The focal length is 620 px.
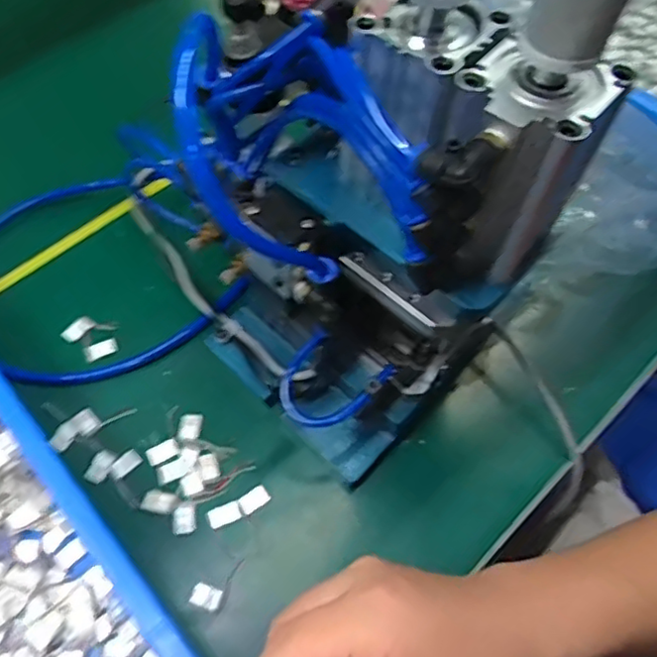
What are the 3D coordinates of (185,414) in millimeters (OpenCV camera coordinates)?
(-105, 61, 452)

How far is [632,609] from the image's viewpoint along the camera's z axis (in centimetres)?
35.5

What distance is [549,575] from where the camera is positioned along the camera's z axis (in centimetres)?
36.0

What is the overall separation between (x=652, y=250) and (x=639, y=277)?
27mm

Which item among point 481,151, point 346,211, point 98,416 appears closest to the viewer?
point 481,151

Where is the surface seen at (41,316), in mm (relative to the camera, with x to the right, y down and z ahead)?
(-232, -9, 479)

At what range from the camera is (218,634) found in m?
0.397

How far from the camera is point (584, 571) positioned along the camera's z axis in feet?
1.212

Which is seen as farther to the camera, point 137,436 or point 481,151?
point 137,436

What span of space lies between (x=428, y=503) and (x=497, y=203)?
0.959 feet

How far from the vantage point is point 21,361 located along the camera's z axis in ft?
1.514

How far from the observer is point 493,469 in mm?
489

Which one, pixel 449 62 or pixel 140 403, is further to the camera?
pixel 140 403

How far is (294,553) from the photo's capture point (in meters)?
0.423

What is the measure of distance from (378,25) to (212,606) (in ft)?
1.127

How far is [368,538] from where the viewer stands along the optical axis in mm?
494

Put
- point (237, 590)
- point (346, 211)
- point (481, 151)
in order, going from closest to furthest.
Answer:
point (481, 151) < point (346, 211) < point (237, 590)

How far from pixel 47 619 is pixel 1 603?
2.9cm

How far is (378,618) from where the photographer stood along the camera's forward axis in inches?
11.43

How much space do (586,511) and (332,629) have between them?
39.0 cm

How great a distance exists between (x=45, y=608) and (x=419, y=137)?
0.348 metres

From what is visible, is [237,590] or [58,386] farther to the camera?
[58,386]

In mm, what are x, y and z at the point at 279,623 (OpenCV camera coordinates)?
(-24, 133, 305)
